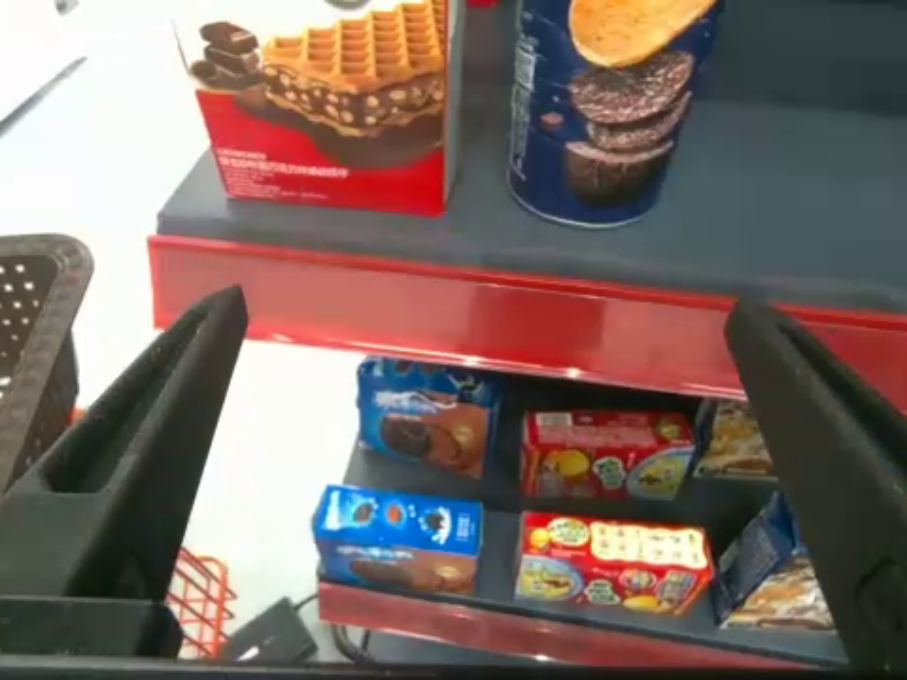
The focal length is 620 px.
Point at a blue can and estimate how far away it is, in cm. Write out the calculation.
Position in the image: (607, 67)
Edge pixels: (512, 107), (685, 115)
Size in the image = √((685 - 512)² + (115 - 107)²) = 173 px
True size ≈ 6.1 cm
Depth = focal length · true size / size in the image = 620 · 6.1 / 173 = 21.9 cm
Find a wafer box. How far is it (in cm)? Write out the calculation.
Position in the image: (325, 78)
Edge pixels: (201, 107), (456, 107)
Size in the image = 456 - 201 = 255 px
True size ≈ 9.5 cm
Depth = focal length · true size / size in the image = 620 · 9.5 / 255 = 23.1 cm
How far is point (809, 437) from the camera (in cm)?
9.9
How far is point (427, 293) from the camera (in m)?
0.243
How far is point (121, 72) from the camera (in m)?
2.013
